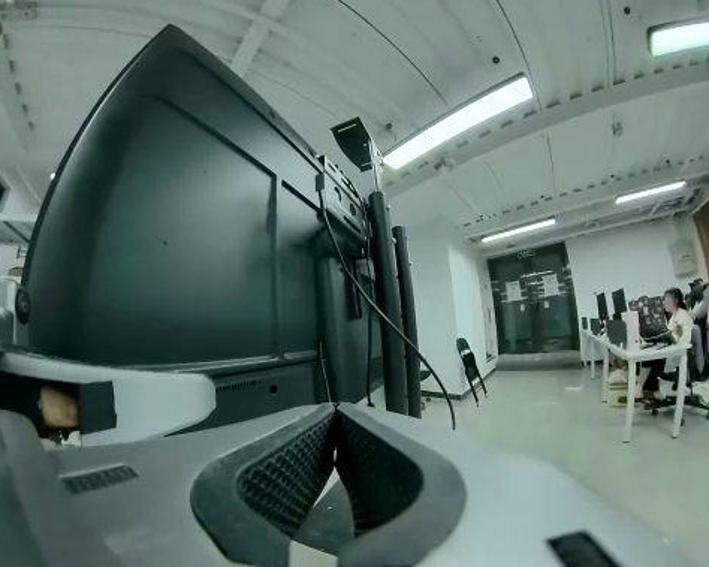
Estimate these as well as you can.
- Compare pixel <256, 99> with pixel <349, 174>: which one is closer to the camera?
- Pixel <256, 99>
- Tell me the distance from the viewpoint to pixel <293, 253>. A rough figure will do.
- ~40 cm
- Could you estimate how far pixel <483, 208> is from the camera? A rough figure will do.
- ~332 cm
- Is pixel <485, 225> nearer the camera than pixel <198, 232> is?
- No
